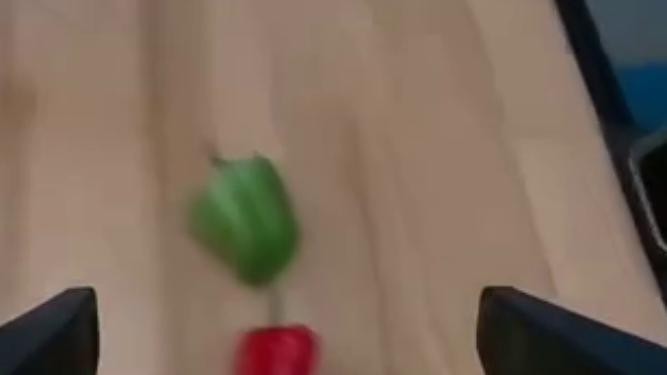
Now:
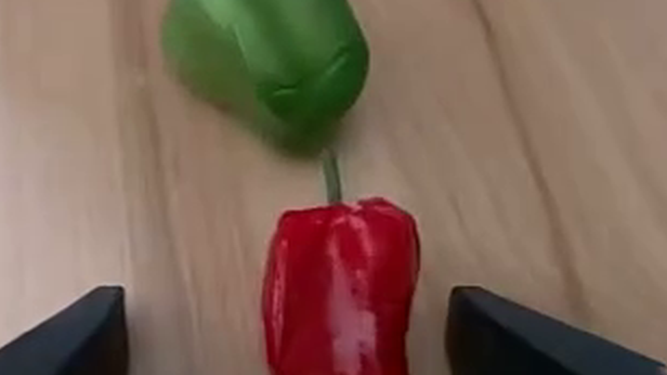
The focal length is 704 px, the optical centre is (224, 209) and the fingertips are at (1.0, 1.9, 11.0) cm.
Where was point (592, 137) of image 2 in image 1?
[412, 295]
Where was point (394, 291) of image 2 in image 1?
[303, 373]
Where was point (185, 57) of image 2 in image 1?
[199, 227]
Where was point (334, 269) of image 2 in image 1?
[272, 358]
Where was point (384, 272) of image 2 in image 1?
[299, 363]
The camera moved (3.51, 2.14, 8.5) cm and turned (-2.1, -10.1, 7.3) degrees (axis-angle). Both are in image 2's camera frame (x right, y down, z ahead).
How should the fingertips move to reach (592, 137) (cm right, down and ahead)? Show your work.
Same point in image 1: (412, 295)
Lens distortion: small
Without the rotation = (412, 295) rotated by (2.1, 10.1, -7.3) degrees = (560, 239)
Parallax in y = 239 − 137 = 102 px
Pixels from centre = 239 − 209 = 30 px
Depth = (focal length × move down − pixels from centre × move ahead) / parallax = (704 × 2.14 − 30 × 8.5) / 102 = (1506.56 − 255) / 102 = 1251.56 / 102 = 12.3 cm
Right of the camera = (x − centre x) × depth / focal length = (592 − 224) × 12.3 / 704 = 6.4 cm
Down from the camera = (y − centre y) × depth / focal length = (137 − 209) × 12.3 / 704 = -1.3 cm
From the fingertips = (right, down, depth) − fingertips = (6.4, -1.3, 12.3) − (1.0, 1.9, 11.0) = (5.4, -3.2, 1.3) cm
Between the fingers? no
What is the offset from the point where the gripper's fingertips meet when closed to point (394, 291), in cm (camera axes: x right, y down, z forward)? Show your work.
Same point in image 1: (303, 373)
Lens distortion: small
Without the rotation = (303, 373) rotated by (2.1, 10.1, -7.3) degrees = (451, 332)
Parallax in x = 451 − 394 = 57 px
Pixels from centre = 451 − 224 = 227 px
Depth = (focal length × move right − pixels from centre × move ahead) / parallax = (704 × 3.51 − 227 × 8.5) / 57 = (2471.04 − 1929.5) / 57 = 541.54 / 57 = 9.5 cm
Right of the camera = (x − centre x) × depth / focal length = (394 − 224) × 9.5 / 704 = 2.3 cm
Down from the camera = (y − centre y) × depth / focal length = (291 − 209) × 9.5 / 704 = 1.1 cm
From the fingertips = (right, down, depth) − fingertips = (2.3, 1.1, 9.5) − (1.0, 1.9, 11.0) = (1.3, -0.8, -1.5) cm
Between the fingers? maybe
